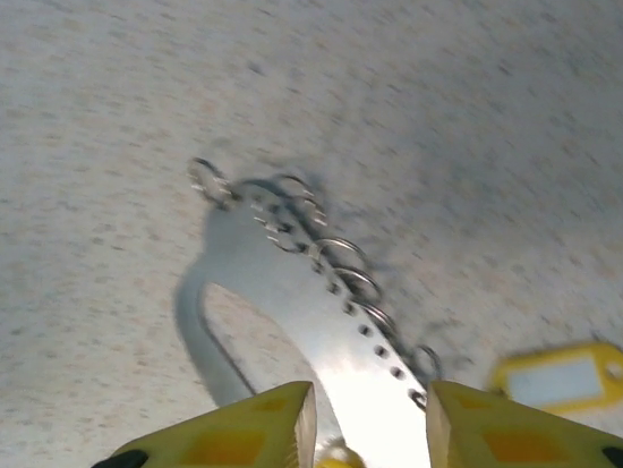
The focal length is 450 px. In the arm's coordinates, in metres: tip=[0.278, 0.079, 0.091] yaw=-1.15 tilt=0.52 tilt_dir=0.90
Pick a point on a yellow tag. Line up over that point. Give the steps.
Yellow tag: pixel (563, 376)
Going straight down, the gripper lands at: (422, 328)
Gap right in the image ≈ 0.050 m
Gap up in the image ≈ -0.016 m
Image right, in the arm's axes = (cos(yaw), sin(yaw)) = (cos(-1.15), sin(-1.15)) = (0.408, -0.913)
Image up, in the arm's axes = (-sin(yaw), cos(yaw)) = (0.913, 0.408)
Move = gap right · image right + gap up · image up = 0.050 · (0.408, -0.913) + (-0.016) · (0.913, 0.408) = (0.006, -0.052) m
Target = tip + move = (0.278, 0.079) + (0.006, -0.052) = (0.284, 0.027) m
Distance to move = √(0.006² + (-0.052)²) = 0.052 m
Already lined up (within 0.02 m)? 0.052 ≥ 0.02, so no
